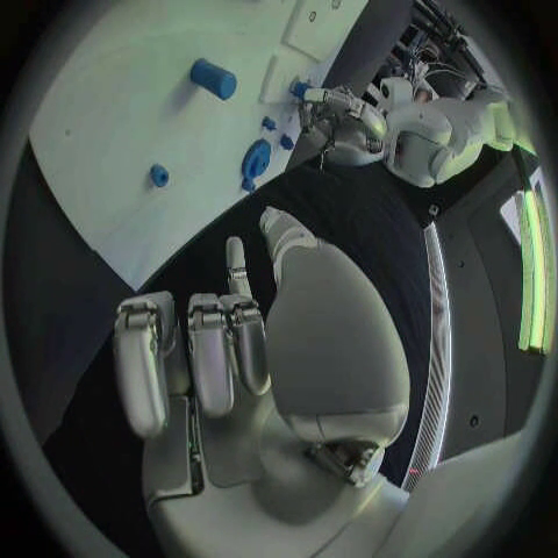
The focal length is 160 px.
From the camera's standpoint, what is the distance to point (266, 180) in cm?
32.9

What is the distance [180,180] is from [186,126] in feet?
0.170

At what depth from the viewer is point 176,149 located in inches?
4.10

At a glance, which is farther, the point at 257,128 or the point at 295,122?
the point at 295,122

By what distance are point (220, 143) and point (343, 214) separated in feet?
3.368

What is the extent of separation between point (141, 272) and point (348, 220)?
1.121m

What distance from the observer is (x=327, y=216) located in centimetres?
91.8

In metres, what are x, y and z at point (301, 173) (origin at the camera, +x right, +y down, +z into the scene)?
(0.187, -0.580, 0.987)

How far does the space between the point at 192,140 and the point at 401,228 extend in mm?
1929

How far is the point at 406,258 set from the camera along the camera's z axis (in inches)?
45.82

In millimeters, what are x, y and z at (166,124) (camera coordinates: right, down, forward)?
(-82, -94, 80)

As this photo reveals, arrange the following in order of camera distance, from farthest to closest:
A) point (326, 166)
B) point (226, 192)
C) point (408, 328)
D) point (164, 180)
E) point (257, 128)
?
1. point (326, 166)
2. point (408, 328)
3. point (226, 192)
4. point (257, 128)
5. point (164, 180)

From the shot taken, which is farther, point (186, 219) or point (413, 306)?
point (413, 306)

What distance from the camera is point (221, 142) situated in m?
0.151

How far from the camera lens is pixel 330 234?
2.871 ft

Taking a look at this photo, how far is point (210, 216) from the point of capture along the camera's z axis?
0.244 meters

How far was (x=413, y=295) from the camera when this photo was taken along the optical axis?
40.54 inches

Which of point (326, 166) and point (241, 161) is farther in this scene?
point (326, 166)

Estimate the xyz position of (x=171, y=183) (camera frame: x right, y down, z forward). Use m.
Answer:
(-0.104, -0.077, 0.127)

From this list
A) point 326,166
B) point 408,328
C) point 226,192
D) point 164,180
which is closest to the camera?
point 164,180

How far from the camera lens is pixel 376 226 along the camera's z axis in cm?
112.5

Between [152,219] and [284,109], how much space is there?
0.740 ft

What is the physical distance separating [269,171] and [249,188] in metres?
0.081
